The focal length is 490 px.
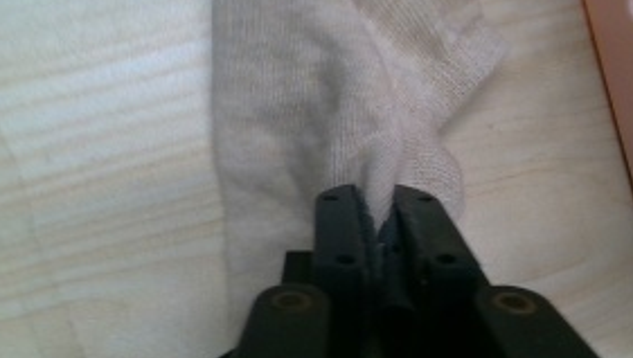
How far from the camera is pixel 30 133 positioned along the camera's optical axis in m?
0.123

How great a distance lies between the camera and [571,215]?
13.6 centimetres

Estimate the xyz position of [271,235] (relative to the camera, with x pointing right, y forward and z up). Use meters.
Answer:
(-0.010, 0.106, -0.012)

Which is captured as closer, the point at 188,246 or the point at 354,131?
the point at 354,131

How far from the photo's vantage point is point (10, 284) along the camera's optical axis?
12.1 cm

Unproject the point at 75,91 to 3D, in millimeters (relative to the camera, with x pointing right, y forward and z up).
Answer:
(-60, 124, 22)

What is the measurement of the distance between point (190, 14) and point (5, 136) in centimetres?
5.5

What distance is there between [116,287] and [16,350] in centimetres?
2.8

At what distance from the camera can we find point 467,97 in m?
0.120

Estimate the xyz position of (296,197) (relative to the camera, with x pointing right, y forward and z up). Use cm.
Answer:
(-0.4, 10.4, -0.4)

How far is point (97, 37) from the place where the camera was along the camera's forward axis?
125mm

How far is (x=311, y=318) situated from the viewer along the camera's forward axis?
2.63 inches

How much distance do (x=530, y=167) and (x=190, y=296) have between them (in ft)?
0.324

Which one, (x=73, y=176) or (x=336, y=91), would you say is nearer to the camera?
(x=336, y=91)

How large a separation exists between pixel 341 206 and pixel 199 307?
5.7cm

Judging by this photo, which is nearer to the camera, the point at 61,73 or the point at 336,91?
the point at 336,91

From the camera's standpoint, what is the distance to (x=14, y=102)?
12.3 cm

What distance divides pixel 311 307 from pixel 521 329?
29 millimetres

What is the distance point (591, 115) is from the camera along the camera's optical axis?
5.40 inches

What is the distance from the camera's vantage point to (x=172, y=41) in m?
0.127

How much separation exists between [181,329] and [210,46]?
73 mm
